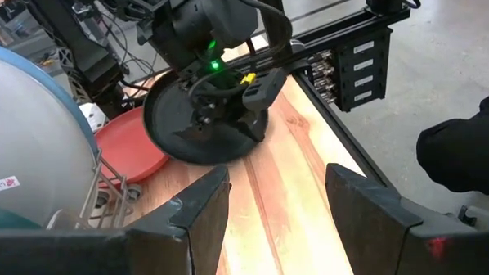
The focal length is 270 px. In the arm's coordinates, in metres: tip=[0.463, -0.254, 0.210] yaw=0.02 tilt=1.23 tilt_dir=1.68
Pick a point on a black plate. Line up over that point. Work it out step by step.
Black plate: at (183, 134)
Going straight down, the gripper lands: below the picture
Error right in the picture ≈ -0.128 m
Error up in the picture ≈ 0.178 m
Picture right, in the arm's axes = (cos(yaw), sin(yaw)) = (cos(0.02), sin(0.02)) = (1.000, 0.020)
Picture up, in the arm's axes = (-sin(yaw), cos(yaw)) = (-0.020, 1.000)
Move = error right * picture right + error up * picture up = -0.128 * (1.000, 0.020) + 0.178 * (-0.020, 1.000) = (-0.132, 0.175) m
Target = tip + move = (0.463, -0.254) + (-0.132, 0.175) = (0.331, -0.079) m
Distance to move = sqrt((-0.132)^2 + 0.175^2) = 0.219 m
Already lined up (within 0.02 m)? 0.219 >= 0.02, so no
